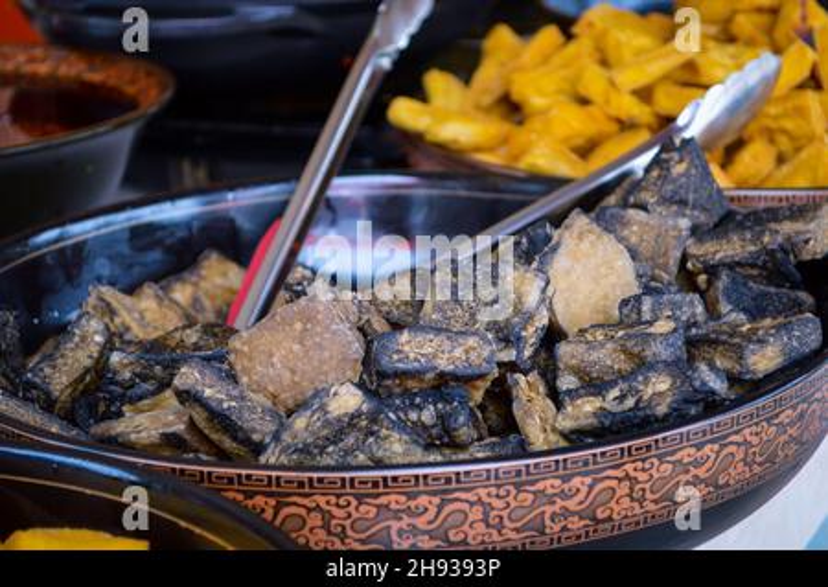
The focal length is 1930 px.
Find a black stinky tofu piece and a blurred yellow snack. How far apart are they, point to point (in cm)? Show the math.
Black stinky tofu piece: at (345, 433), depth ~ 66.3 cm
Blurred yellow snack: at (648, 67), depth ~ 102.1 cm
Gap in the image plane ~ 22.4 cm
Depth gap = 102.1 - 66.3 = 35.8 cm
Total distance = sqrt(gap in the image plane**2 + depth gap**2) = sqrt(22.4**2 + 35.8**2) = 42.2 cm
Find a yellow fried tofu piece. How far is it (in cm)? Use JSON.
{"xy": [575, 126], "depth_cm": 103.2}
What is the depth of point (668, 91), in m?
1.02
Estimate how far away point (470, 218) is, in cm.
88.4
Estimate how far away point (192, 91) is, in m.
1.15
